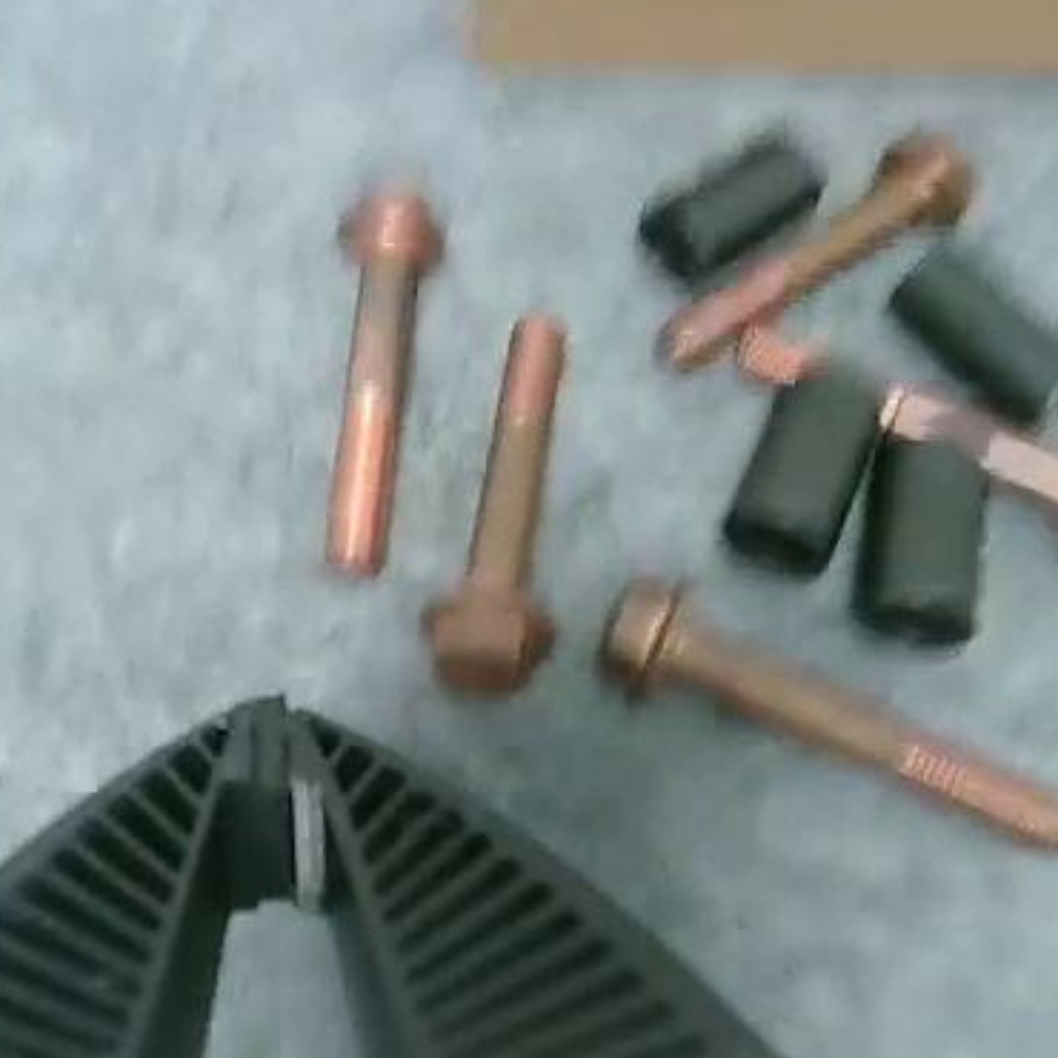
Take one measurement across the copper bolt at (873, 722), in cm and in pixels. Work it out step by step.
Physical size ≈ 7.0 cm
Edge pixels: (609, 623), (1045, 787)
Size in the image = √((1045 − 609)² + (787 − 623)²) = 466 px
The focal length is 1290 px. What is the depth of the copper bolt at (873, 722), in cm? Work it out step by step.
Depth = focal length × physical size ÷ size in the image = 1290 × 7.0 ÷ 466 = 19.4 cm
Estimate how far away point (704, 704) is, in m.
0.206
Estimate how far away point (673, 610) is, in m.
0.197
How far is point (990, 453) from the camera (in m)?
0.221
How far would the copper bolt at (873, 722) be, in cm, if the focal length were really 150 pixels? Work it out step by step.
Depth = focal length × physical size ÷ size in the image = 150 × 7.0 ÷ 466 = 2.3 cm
